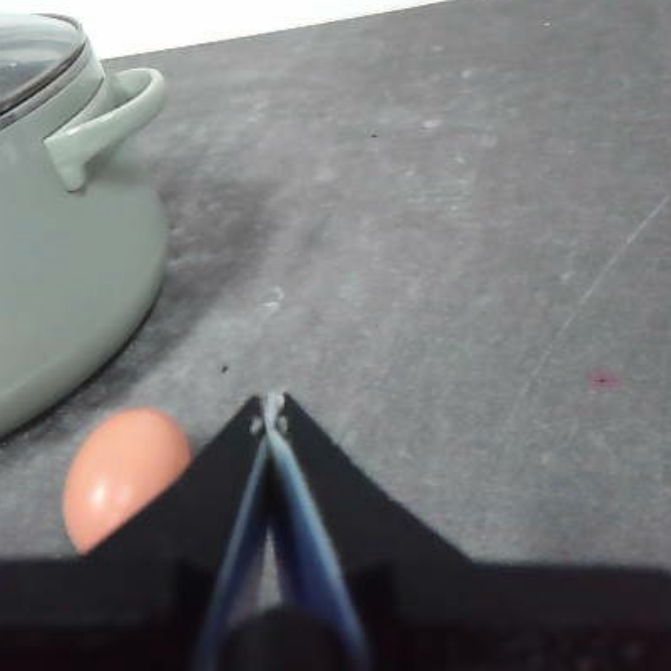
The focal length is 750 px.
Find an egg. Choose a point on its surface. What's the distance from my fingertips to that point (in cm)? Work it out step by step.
Where the fingertips would meet: at (270, 414), depth ≈ 13.4 cm
Egg: at (136, 454), depth ≈ 26.5 cm
Forward = object depth - fingertip depth = 26.5 - 13.4 = 13.1 cm
Right of the fingertips ≈ -4.7 cm
Down from the fingertips ≈ 3.9 cm
Total distance = sqrt(forward^2 + right^2 + down^2) = sqrt(13.1^2 + (-4.7)^2 + 3.9^2) = 14.5 cm
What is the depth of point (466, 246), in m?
0.386
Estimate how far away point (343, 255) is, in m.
0.406
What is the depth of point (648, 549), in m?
0.230
